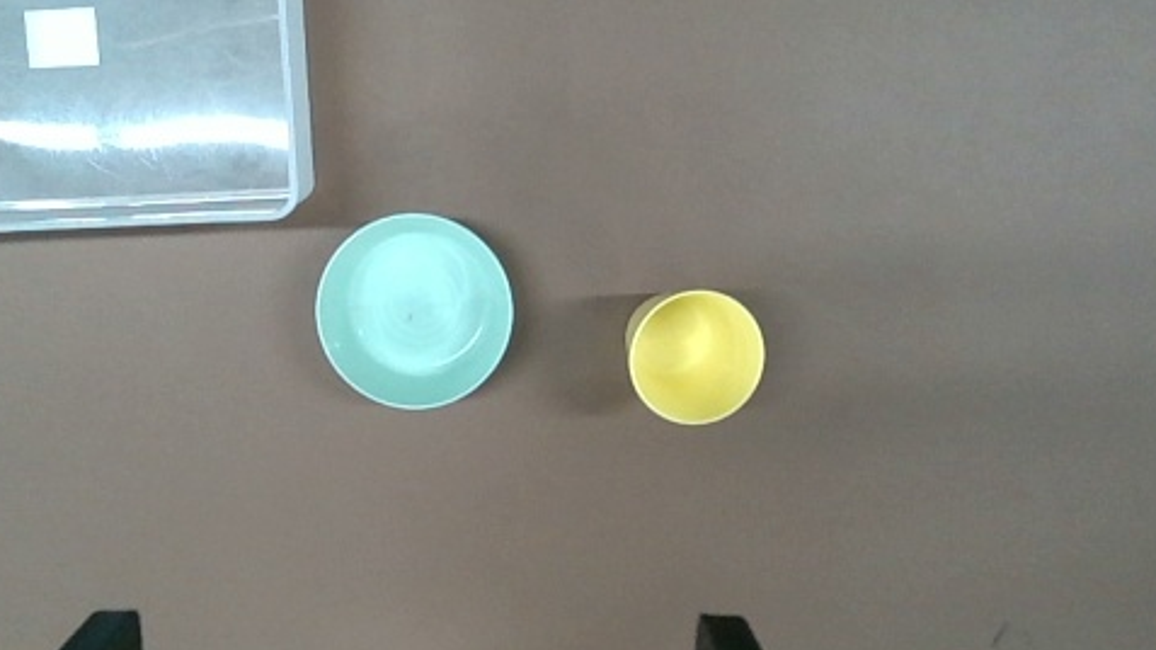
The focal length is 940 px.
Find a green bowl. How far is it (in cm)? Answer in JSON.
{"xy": [413, 306], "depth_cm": 61.4}
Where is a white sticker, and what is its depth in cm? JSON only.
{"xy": [64, 37], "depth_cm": 59.4}
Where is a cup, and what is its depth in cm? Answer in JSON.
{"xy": [694, 343], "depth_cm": 59.9}
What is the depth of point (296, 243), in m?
0.610
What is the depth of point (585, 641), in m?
0.642
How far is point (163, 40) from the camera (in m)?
0.594
